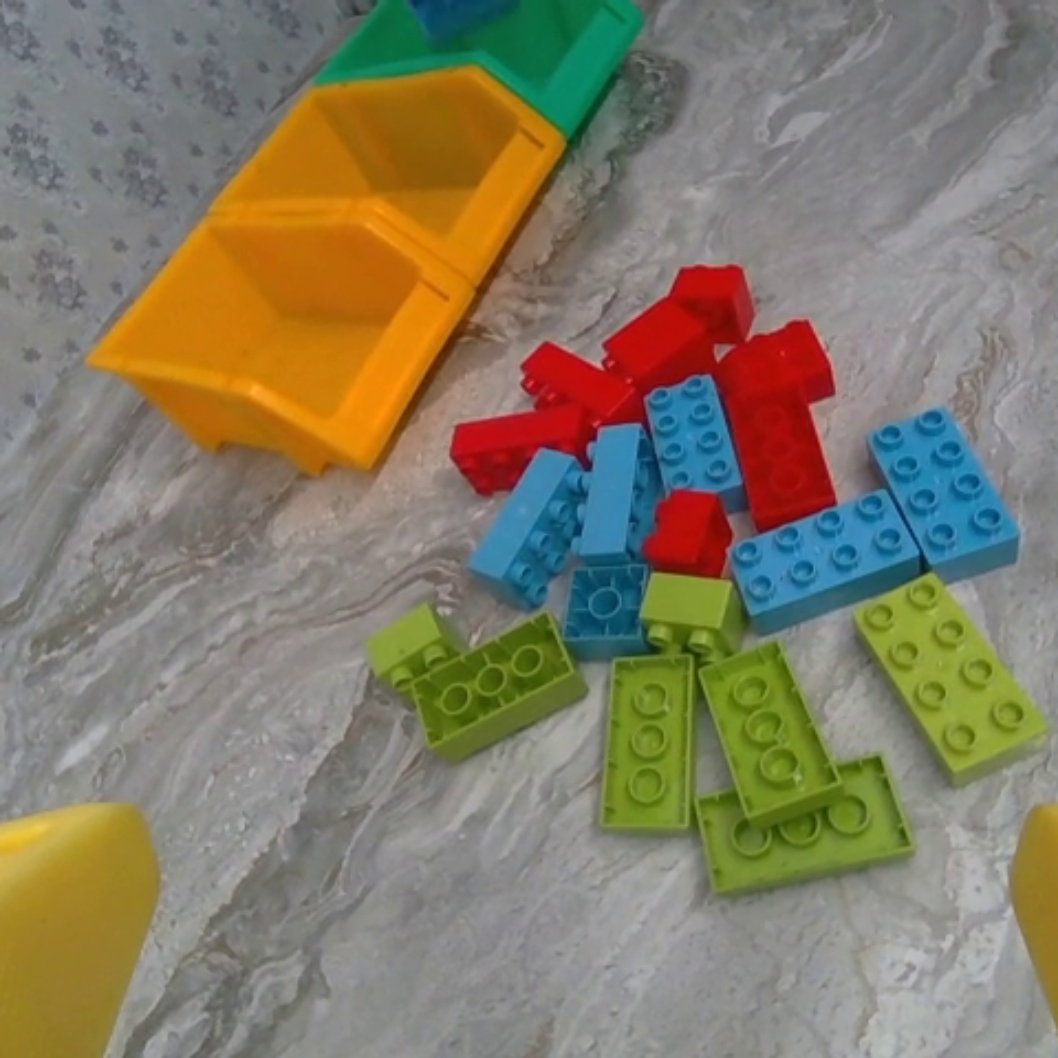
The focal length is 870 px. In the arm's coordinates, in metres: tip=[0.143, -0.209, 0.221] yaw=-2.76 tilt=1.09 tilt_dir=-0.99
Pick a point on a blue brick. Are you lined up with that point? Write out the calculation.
Blue brick: pixel (962, 523)
Spot straight below the gripper: (840, 1030)
Gap right in the image: about 0.070 m
Gap up in the image: about 0.153 m
Image right, in the arm's axes = (cos(yaw), sin(yaw)) = (cos(-2.76), sin(-2.76)) = (-0.928, -0.372)
Image up, in the arm's axes = (-sin(yaw), cos(yaw)) = (0.372, -0.928)
Move = gap right * image right + gap up * image up = 0.070 * (-0.928, -0.372) + 0.153 * (0.372, -0.928) = (-0.008, -0.168) m
New position = tip + move = (0.143, -0.209) + (-0.008, -0.168) = (0.135, -0.377) m
Distance to move = sqrt((-0.008)^2 + (-0.168)^2) = 0.168 m
Lined up (within 0.02 m)? 0.168 >= 0.02, so no
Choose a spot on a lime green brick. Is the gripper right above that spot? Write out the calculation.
Lime green brick: pixel (649, 781)
Spot straight below the gripper: (840, 1030)
Gap right in the image: about -0.052 m
Gap up in the image: about 0.078 m
Image right, in the arm's axes = (cos(yaw), sin(yaw)) = (cos(-2.76), sin(-2.76)) = (-0.928, -0.372)
Image up, in the arm's axes = (-sin(yaw), cos(yaw)) = (0.372, -0.928)
Move = gap right * image right + gap up * image up = -0.052 * (-0.928, -0.372) + 0.078 * (0.372, -0.928) = (0.077, -0.053) m
New position = tip + move = (0.143, -0.209) + (0.077, -0.053) = (0.220, -0.262) m
Distance to move = sqrt(0.077^2 + (-0.053)^2) = 0.093 m
Lined up (within 0.02 m)? 0.093 >= 0.02, so no
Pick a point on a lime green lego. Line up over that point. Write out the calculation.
Lime green lego: pixel (977, 717)
Spot straight below the gripper: (840, 1030)
Gap right in the image: about 0.057 m
Gap up in the image: about 0.081 m
Image right, in the arm's axes = (cos(yaw), sin(yaw)) = (cos(-2.76), sin(-2.76)) = (-0.928, -0.372)
Image up, in the arm's axes = (-sin(yaw), cos(yaw)) = (0.372, -0.928)
Move = gap right * image right + gap up * image up = 0.057 * (-0.928, -0.372) + 0.081 * (0.372, -0.928) = (-0.023, -0.096) m
New position = tip + move = (0.143, -0.209) + (-0.023, -0.096) = (0.120, -0.305) m
Distance to move = sqrt((-0.023)^2 + (-0.096)^2) = 0.099 m
Already lined up (within 0.02 m)? 0.099 >= 0.02, so no
